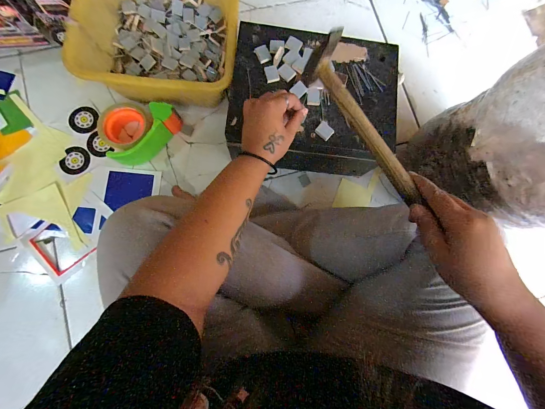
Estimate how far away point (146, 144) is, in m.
0.441
